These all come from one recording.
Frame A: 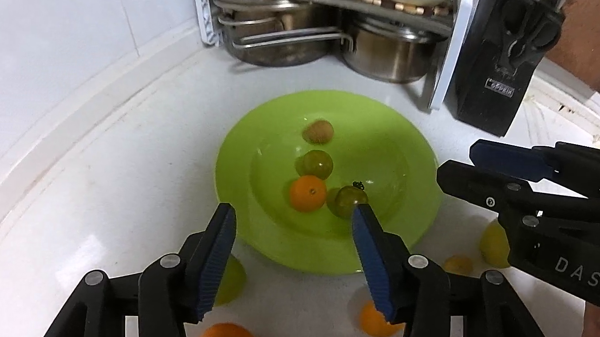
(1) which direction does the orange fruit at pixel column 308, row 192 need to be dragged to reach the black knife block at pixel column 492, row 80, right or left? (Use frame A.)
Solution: right
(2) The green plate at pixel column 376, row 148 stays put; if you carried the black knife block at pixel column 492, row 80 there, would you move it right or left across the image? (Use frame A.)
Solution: left
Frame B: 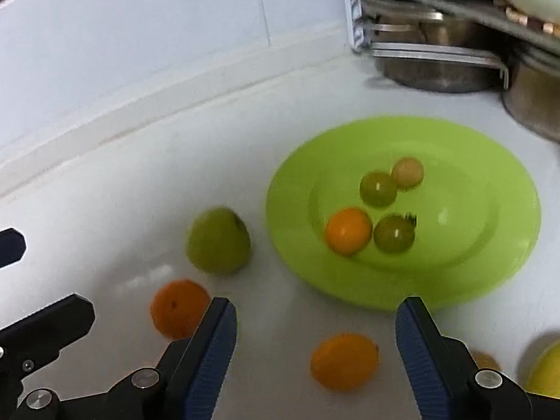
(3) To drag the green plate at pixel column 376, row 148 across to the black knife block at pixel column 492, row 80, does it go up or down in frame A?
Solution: up
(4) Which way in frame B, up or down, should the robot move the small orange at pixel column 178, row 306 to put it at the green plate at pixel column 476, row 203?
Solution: up
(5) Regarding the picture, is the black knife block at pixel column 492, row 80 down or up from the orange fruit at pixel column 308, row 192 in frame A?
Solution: up
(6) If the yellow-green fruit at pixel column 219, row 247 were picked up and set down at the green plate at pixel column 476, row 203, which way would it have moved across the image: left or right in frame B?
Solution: right
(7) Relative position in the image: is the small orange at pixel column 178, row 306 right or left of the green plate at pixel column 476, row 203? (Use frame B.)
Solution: left
